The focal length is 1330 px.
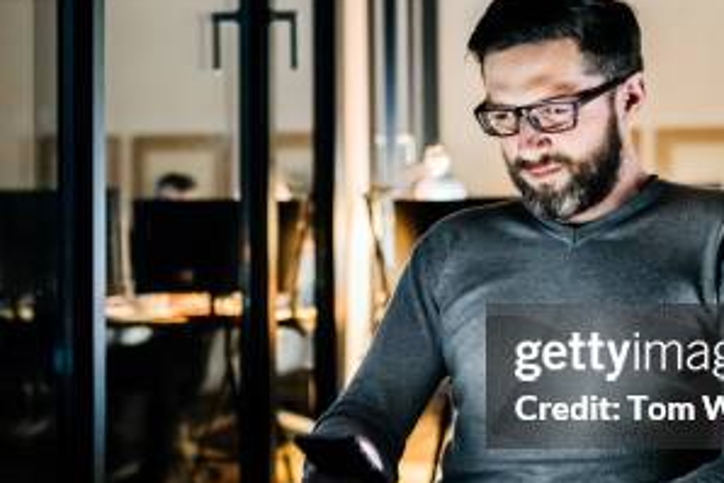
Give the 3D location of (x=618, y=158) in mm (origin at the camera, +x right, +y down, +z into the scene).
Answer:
(414, -134, 2147)

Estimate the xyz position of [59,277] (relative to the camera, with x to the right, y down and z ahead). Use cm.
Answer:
(-59, 7, 260)

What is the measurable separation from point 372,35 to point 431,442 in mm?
2242

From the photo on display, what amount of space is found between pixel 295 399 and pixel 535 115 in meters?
5.91

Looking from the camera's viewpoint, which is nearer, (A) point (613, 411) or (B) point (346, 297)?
(A) point (613, 411)

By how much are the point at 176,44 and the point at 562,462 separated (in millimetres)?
9575

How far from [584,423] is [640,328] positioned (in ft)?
0.55

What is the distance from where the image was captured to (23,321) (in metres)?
5.79

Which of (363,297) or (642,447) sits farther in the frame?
(363,297)

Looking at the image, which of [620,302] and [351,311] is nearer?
[620,302]

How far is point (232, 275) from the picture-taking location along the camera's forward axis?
5290 millimetres

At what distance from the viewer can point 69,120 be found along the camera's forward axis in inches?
99.4

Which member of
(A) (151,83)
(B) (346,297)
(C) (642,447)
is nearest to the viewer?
(C) (642,447)

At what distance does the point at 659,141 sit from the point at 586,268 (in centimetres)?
948

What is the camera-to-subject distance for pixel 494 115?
7.05ft

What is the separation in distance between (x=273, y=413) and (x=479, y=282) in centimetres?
205

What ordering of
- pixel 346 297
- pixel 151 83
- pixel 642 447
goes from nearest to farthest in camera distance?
1. pixel 642 447
2. pixel 346 297
3. pixel 151 83

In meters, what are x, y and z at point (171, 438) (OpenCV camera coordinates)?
(-0.83, 0.86, 5.80)

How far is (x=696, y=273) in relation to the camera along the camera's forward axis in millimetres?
2046

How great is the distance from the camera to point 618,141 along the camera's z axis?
2158mm

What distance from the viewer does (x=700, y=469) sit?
183cm

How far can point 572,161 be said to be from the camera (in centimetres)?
211

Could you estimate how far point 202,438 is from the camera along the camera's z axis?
20.7ft
